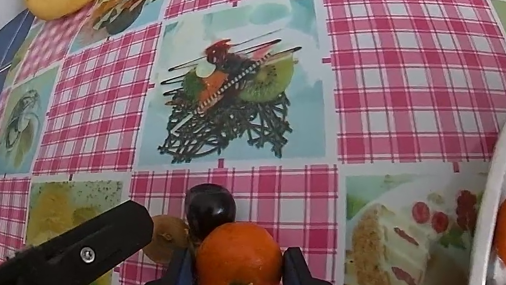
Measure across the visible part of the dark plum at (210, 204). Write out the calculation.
True size ≈ 2.4 cm
Endpoints: (186, 220), (230, 193)
Size in pixels = sqrt((230 - 186)^2 + (220 - 193)^2) = 52 px
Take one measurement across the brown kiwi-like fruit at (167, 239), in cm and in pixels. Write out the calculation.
True size ≈ 2.4 cm
Endpoints: (160, 264), (174, 216)
Size in pixels = sqrt((174 - 160)^2 + (264 - 216)^2) = 50 px
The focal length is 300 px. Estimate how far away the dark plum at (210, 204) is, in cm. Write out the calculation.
Distance = focal length * true size / size in pixels = 300 * 2.4 / 52 = 13.8 cm
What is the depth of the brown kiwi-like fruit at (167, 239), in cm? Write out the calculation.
Distance = focal length * true size / size in pixels = 300 * 2.4 / 50 = 14.4 cm
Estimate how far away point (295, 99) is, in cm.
16.0
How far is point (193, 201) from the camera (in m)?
0.138
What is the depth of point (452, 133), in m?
0.124
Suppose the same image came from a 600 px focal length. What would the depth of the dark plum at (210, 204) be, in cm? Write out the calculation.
Distance = focal length * true size / size in pixels = 600 * 2.4 / 52 = 27.7 cm
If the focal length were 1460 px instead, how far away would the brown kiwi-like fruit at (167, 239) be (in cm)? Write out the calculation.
Distance = focal length * true size / size in pixels = 1460 * 2.4 / 50 = 70.1 cm
